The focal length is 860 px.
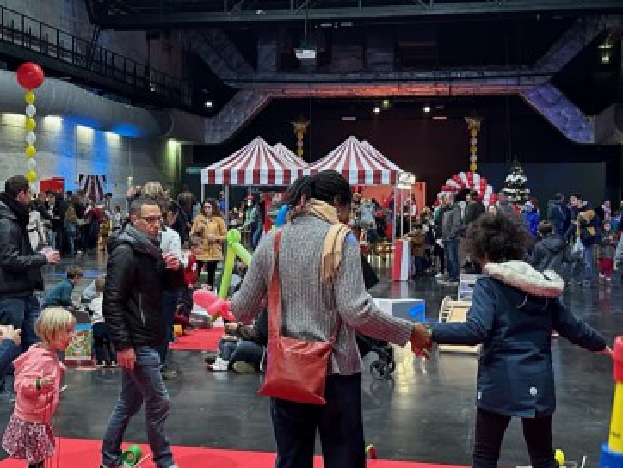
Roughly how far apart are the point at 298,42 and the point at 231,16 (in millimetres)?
10212

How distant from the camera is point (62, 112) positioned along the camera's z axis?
69.3 feet

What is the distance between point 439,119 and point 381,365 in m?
26.8

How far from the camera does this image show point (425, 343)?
11.7 feet

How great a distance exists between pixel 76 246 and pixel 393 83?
1382 centimetres

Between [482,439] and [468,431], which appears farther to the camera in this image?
[468,431]

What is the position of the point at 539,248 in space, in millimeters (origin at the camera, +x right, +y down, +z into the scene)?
(3064, 188, 11829)

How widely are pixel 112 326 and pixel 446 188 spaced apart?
16.4 metres

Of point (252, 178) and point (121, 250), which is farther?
point (252, 178)

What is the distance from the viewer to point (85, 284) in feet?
47.7

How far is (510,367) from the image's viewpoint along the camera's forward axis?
12.1ft

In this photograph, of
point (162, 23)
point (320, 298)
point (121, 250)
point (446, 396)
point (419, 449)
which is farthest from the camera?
point (162, 23)

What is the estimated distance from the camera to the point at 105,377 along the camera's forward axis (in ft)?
25.7

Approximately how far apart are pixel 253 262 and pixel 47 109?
18100mm

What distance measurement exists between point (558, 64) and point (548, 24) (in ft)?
7.24

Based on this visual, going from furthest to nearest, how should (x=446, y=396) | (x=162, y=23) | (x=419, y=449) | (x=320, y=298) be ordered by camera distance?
(x=162, y=23)
(x=446, y=396)
(x=419, y=449)
(x=320, y=298)

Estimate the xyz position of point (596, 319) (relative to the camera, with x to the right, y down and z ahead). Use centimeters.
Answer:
(388, 116, 1207)

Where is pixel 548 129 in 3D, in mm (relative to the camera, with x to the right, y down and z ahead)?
(8891, -3962, 32920)

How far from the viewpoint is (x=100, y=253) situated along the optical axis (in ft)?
67.7

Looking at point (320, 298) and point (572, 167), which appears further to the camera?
point (572, 167)

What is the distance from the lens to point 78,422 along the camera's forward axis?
6.19 metres

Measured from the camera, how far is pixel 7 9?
853 inches

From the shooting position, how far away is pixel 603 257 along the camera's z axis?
73.1ft
